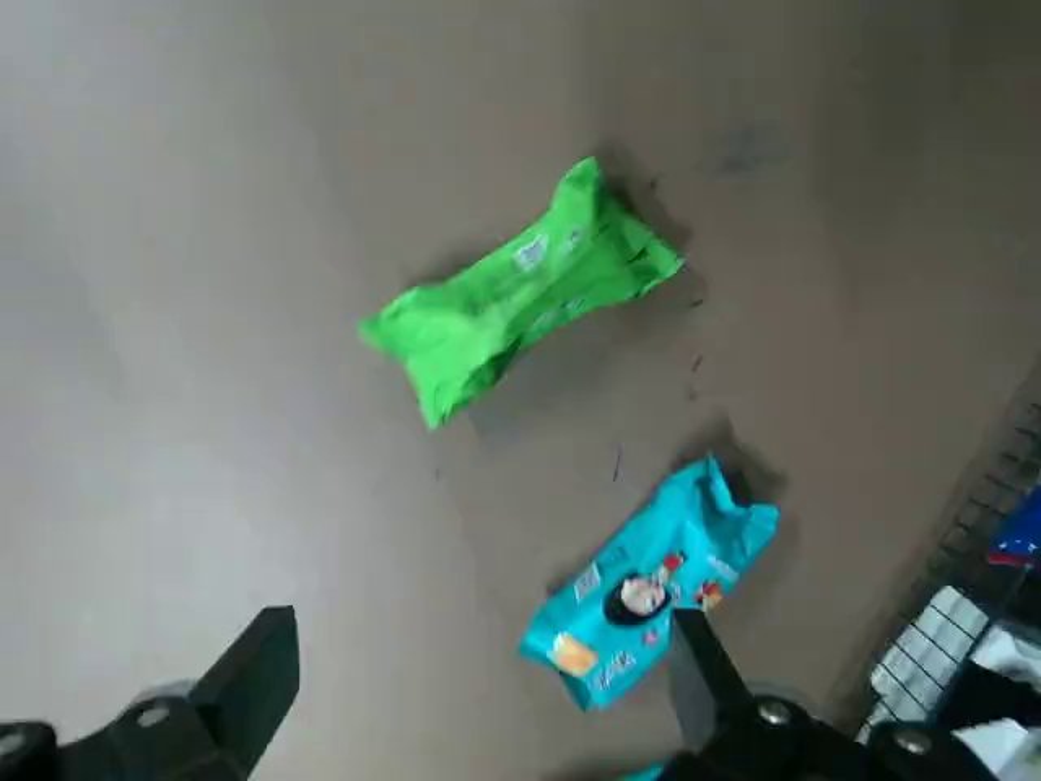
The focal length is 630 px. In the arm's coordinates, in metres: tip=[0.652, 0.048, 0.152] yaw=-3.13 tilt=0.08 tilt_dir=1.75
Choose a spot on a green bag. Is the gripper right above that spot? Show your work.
Green bag: pixel (588, 256)
Where the gripper would land: (501, 447)
Gap right in the image ≈ 0.036 m
Gap up in the image ≈ 0.089 m
Image right, in the arm's axes = (cos(yaw), sin(yaw)) = (cos(-3.13), sin(-3.13)) = (-1.000, -0.012)
Image up, in the arm's axes = (-sin(yaw), cos(yaw)) = (0.012, -1.000)
Move = gap right × image right + gap up × image up = 0.036 × (-1.000, -0.012) + 0.089 × (0.012, -1.000) = (-0.035, -0.089) m
Target = tip + move = (0.652, 0.048) + (-0.035, -0.089) = (0.617, -0.041) m
Length of the move = √((-0.035)² + (-0.089)²) = 0.096 m
Lined up (within 0.02 m)? 0.096 ≥ 0.02, so no
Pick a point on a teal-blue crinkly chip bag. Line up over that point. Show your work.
Teal-blue crinkly chip bag: pixel (685, 549)
Where the gripper would land: (501, 447)
Gap right in the image ≈ 0.082 m
Gap up in the image ≈ -0.037 m
Image right, in the arm's axes = (cos(yaw), sin(yaw)) = (cos(-3.13), sin(-3.13)) = (-1.000, -0.012)
Image up, in the arm's axes = (-sin(yaw), cos(yaw)) = (0.012, -1.000)
Move = gap right × image right + gap up × image up = 0.082 × (-1.000, -0.012) + (-0.037) × (0.012, -1.000) = (-0.082, 0.036) m
Target = tip + move = (0.652, 0.048) + (-0.082, 0.036) = (0.570, 0.084) m
Length of the move = √((-0.082)² + 0.036²) = 0.090 m
Lined up already (within 0.02 m)? 0.090 ≥ 0.02, so no
